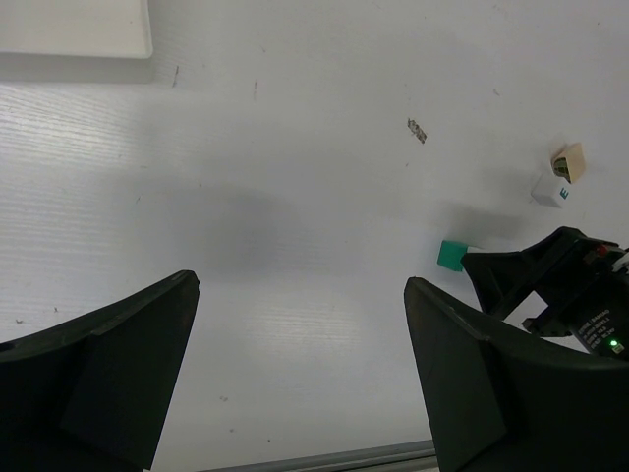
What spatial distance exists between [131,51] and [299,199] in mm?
179

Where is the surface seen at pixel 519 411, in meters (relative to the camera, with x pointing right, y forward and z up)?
(0.036, 0.067, -0.030)

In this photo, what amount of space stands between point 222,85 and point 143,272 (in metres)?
0.17

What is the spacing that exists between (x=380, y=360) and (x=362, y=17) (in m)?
0.36

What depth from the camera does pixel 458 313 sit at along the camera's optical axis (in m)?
0.10

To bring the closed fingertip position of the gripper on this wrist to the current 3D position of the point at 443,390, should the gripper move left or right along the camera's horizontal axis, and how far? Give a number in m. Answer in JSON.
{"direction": "right", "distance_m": 0.041}

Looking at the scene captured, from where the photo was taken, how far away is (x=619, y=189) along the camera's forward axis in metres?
0.57

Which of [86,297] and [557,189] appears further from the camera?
[557,189]

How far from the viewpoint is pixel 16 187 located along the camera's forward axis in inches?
10.92

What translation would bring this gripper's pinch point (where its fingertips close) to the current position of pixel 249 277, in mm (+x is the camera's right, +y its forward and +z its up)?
(-56, 216, -19)

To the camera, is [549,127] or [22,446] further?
[549,127]

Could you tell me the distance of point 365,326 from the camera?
0.43 m

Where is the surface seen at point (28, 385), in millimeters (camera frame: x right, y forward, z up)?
(-47, 63, -24)

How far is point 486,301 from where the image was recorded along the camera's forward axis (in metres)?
0.35

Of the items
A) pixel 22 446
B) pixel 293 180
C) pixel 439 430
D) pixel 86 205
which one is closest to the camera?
pixel 22 446

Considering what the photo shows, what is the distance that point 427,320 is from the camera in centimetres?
12.0

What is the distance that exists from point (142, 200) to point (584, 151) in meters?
0.55

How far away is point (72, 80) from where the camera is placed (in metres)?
0.28

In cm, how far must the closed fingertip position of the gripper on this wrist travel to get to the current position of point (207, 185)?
21.0

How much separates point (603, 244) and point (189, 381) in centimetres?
37.0

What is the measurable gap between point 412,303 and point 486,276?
0.835 ft

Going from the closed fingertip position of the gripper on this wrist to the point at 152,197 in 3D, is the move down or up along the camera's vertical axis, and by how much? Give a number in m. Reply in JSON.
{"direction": "up", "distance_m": 0.051}

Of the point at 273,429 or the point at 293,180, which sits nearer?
the point at 293,180

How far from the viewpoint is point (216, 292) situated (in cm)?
35.5

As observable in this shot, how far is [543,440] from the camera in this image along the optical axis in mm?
63

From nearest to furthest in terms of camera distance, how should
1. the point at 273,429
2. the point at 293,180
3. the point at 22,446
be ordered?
the point at 22,446
the point at 293,180
the point at 273,429

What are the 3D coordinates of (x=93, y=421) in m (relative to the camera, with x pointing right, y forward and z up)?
(-0.047, 0.082, -0.039)
